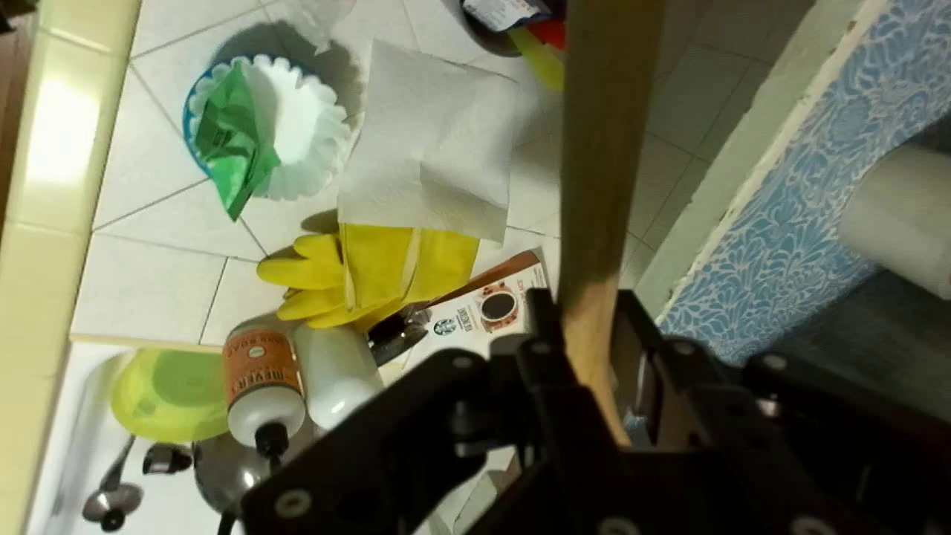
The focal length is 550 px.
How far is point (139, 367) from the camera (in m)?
0.681
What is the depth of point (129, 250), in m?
0.485
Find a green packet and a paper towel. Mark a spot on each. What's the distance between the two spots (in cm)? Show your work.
Green packet: pixel (239, 157), depth ≈ 39.4 cm
Paper towel: pixel (427, 168), depth ≈ 55.4 cm
Difference in the image plane ≈ 12.2 cm
Depth difference = 55.4 - 39.4 = 16.0 cm
Straight-line distance = sqrt(difference in the image plane^2 + depth difference^2) = sqrt(12.2^2 + 16.0^2) = 20.1 cm
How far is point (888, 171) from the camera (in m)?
0.250
